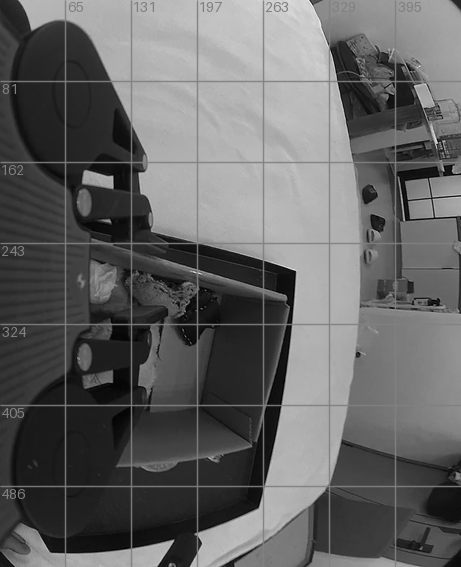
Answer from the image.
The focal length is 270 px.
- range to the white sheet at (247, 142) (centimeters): 36
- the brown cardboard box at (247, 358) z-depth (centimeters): 26
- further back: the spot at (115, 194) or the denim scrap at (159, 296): denim scrap at (159, 296)
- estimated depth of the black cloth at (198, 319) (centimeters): 27
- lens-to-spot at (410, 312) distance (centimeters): 130
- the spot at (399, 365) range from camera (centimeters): 126
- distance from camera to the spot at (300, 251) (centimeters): 43
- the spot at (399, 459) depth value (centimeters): 109
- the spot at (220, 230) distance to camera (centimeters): 32
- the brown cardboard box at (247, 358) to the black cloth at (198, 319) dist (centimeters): 6
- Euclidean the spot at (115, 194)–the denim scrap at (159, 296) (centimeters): 15
